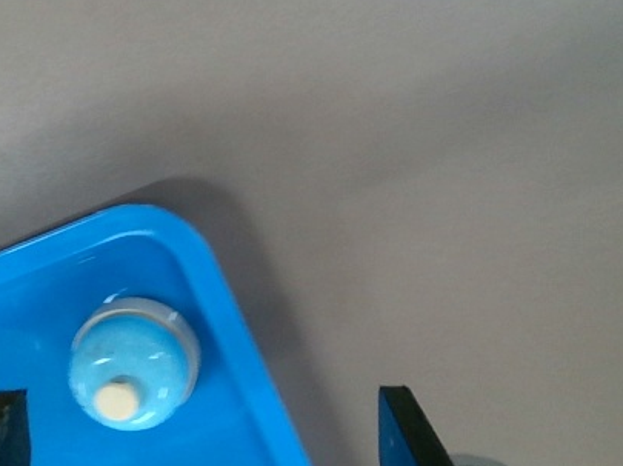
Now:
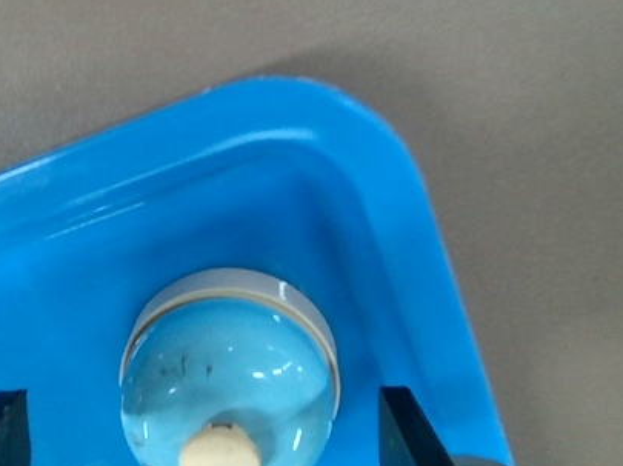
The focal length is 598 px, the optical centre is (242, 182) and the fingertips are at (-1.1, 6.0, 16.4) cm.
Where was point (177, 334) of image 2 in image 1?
[98, 334]
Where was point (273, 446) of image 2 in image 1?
[145, 395]
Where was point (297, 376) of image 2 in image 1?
[161, 358]
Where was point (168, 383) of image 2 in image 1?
[90, 360]
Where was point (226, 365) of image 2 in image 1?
[122, 351]
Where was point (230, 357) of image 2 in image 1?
[123, 347]
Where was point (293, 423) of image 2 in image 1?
[158, 383]
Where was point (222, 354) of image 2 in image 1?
[119, 345]
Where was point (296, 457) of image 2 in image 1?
[161, 402]
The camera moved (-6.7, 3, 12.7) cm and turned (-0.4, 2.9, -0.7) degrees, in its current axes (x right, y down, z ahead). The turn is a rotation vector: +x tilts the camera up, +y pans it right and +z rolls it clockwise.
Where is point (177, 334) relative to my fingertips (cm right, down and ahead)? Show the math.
Match in image 1: (98, 334)
Lens distortion: small
With the camera's turn undone = (98, 334) rotated by (0.4, -2.9, 0.7) degrees = (64, 330)
Parallax in x = 64 - 177 = -113 px
Pixels from centre = 64 - 242 = -178 px
Depth = (focal length · move right - pixels from centre · move ahead) / parallax = (598 · (-6.7) - (-178) · 12.7) / (-113) = (-4006.6 - (-2260.6)) / (-113) = -1746 / (-113) = 15.5 cm
Right of the camera = (x - centre x) · depth / focal length = (177 - 242) · 15.5 / 598 = -1.7 cm
Down from the camera = (y - centre y) · depth / focal length = (334 - 182) · 15.5 / 598 = 3.9 cm
Offset = (right, down, depth) - fingertips = (-1.7, 3.9, 15.5) - (-1.1, 6.0, 16.4) = (-0.6, -2.1, -0.9) cm
Between the fingers? no
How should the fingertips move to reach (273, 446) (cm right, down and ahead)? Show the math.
Match in image 1: (145, 395)
Lens distortion: small
With the camera's turn undone = (145, 395) rotated by (0.4, -2.9, 0.7) degrees = (111, 391)
Parallax in x = 111 - 273 = -162 px
Pixels from centre = 111 - 242 = -131 px
Depth = (focal length · move right - pixels from centre · move ahead) / parallax = (598 · (-6.7) - (-131) · 12.7) / (-162) = (-4006.6 - (-1663.7)) / (-162) = -2342.9 / (-162) = 14.5 cm
Right of the camera = (x - centre x) · depth / focal length = (273 - 242) · 14.5 / 598 = 0.8 cm
Down from the camera = (y - centre y) · depth / focal length = (446 - 182) · 14.5 / 598 = 6.4 cm
Offset = (right, down, depth) - fingertips = (0.8, 6.4, 14.5) - (-1.1, 6.0, 16.4) = (1.9, 0.4, -1.9) cm
Between the fingers? yes
